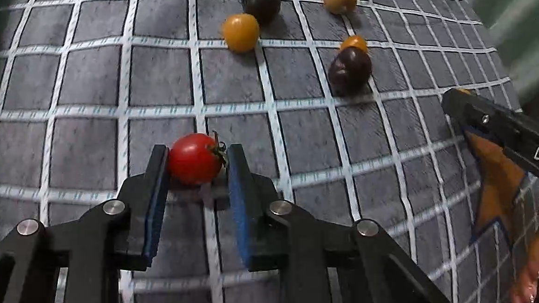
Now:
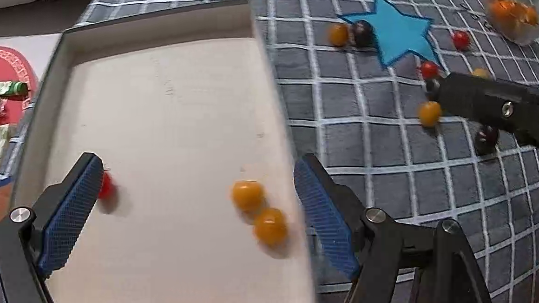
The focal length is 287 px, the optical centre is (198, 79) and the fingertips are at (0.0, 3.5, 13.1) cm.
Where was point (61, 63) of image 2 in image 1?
out of view
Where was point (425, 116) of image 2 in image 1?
[232, 35]
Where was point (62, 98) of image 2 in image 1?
out of view
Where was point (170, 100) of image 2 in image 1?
out of view
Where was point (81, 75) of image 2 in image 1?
out of view
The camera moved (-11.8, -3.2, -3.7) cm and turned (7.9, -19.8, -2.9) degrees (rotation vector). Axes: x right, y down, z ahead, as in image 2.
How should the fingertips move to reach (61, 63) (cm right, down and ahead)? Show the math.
In image 1: out of view, so can't triangulate
Depth ≈ 28.0 cm
Right of the camera ≈ -14.5 cm
Down from the camera ≈ -1.7 cm
From the fingertips = (right, down, depth) − fingertips = (-14.5, -1.7, 28.0) − (0.0, 3.5, 13.1) = (-14.5, -5.2, 14.9) cm
If I closed now, would that point be between the fingertips? no
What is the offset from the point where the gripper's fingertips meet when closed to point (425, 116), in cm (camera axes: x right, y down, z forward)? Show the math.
In image 1: (232, 35)
Lens distortion: too large to triangulate
Depth ≈ 18.3 cm
Right of the camera ≈ 18.9 cm
Down from the camera ≈ 3.1 cm
From the fingertips = (right, down, depth) − fingertips = (18.9, 3.1, 18.3) − (0.0, 3.5, 13.1) = (18.9, -0.4, 5.2) cm
If I closed now, would that point be between the fingertips? no
